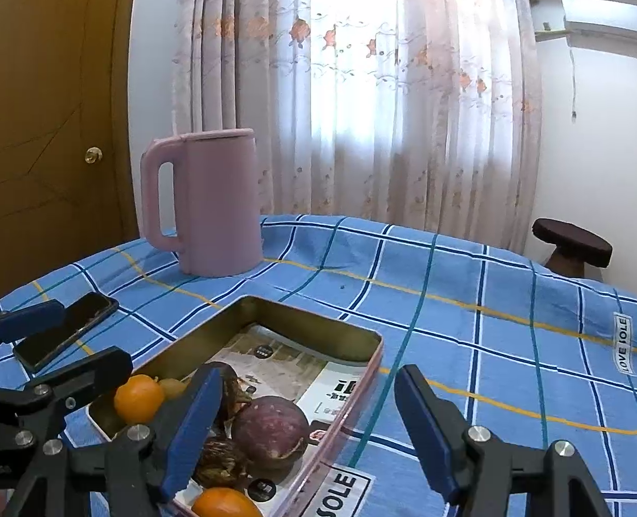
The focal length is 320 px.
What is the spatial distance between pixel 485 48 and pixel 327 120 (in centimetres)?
123.7

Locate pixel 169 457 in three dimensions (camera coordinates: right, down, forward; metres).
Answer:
(-0.038, 0.050, 0.063)

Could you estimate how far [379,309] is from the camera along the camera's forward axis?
0.38 metres

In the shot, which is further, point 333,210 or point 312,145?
point 333,210

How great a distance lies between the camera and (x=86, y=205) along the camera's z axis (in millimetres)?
859

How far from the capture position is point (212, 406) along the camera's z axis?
9.9cm

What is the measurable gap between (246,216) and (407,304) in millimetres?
261

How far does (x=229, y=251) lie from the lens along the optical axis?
1.497 ft

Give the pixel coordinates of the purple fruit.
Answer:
[269, 426]

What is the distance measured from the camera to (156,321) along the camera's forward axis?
0.33 metres

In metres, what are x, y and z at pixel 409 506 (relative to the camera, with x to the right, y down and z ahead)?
(0.061, 0.156, 0.150)

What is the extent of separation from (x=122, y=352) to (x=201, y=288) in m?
0.31

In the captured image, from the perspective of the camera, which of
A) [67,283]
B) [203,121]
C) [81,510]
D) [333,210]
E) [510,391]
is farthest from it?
[333,210]

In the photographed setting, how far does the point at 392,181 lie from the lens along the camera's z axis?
1432mm

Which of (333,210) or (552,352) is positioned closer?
(552,352)

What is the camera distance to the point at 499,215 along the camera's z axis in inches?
74.02

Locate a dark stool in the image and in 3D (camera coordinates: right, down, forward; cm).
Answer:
[571,243], at (153.3, -13.3, 147.4)

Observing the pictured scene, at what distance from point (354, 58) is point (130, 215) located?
1.07m

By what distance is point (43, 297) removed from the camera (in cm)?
32.8
